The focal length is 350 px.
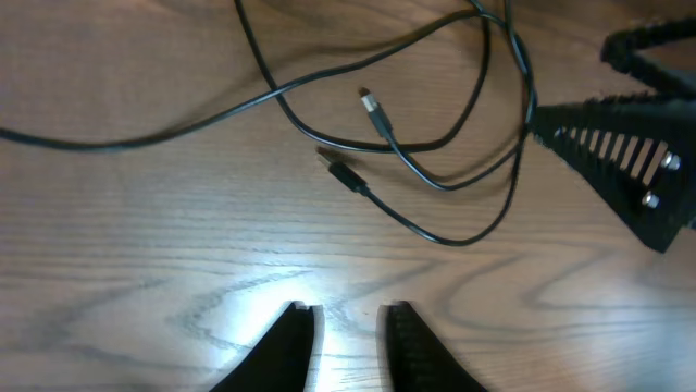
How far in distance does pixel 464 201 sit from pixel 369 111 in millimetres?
114

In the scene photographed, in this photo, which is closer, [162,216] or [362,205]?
[162,216]

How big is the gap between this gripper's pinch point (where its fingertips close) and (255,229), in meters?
0.18

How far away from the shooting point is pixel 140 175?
0.24 meters

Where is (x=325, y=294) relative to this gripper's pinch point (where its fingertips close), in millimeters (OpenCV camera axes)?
(-19, 45, 189)

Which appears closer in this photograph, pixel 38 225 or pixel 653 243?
pixel 653 243

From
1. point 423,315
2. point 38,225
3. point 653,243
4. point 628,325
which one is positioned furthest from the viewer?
point 628,325

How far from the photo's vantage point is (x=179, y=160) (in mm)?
242

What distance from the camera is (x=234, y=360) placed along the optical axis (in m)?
0.27

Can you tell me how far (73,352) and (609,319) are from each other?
48.4 cm

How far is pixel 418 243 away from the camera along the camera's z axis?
298mm

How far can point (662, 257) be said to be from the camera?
37.5 centimetres

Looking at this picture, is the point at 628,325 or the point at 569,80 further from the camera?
the point at 628,325

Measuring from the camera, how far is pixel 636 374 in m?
0.39

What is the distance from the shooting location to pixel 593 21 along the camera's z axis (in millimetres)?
308

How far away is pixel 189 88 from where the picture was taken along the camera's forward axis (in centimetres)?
23.6

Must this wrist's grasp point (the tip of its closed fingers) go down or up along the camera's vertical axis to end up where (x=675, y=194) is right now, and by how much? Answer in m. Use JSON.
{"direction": "up", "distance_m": 0.035}

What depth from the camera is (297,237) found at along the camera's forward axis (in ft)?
0.89

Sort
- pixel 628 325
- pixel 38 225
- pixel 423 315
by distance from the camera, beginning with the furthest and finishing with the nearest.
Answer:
pixel 628 325 → pixel 423 315 → pixel 38 225

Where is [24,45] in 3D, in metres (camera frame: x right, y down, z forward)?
(-0.196, -0.091, 0.210)

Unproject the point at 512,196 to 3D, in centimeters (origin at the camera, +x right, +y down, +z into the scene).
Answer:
(14.5, 0.0, 31.4)

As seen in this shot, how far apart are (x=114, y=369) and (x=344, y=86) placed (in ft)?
0.87

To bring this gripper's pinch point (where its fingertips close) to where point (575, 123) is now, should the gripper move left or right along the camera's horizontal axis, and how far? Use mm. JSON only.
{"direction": "right", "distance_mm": 103}

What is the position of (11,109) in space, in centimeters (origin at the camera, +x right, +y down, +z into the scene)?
(-20.7, -5.3, 21.3)

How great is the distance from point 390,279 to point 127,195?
0.21 meters

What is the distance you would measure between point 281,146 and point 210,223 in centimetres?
7.5

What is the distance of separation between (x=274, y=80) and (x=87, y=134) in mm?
126
